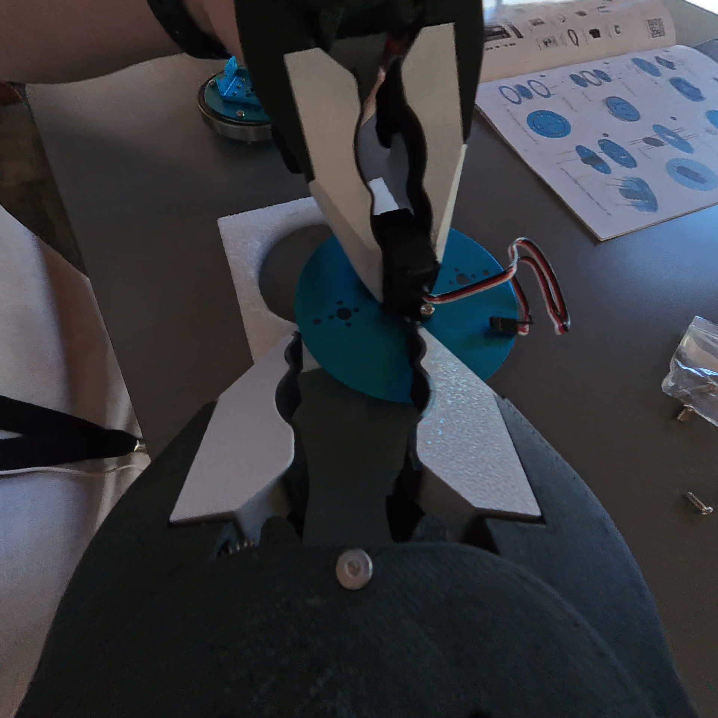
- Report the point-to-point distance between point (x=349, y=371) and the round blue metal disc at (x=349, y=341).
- 0.016 m
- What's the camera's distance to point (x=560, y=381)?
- 0.169 m
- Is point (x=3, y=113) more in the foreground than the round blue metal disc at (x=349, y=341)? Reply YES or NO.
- NO
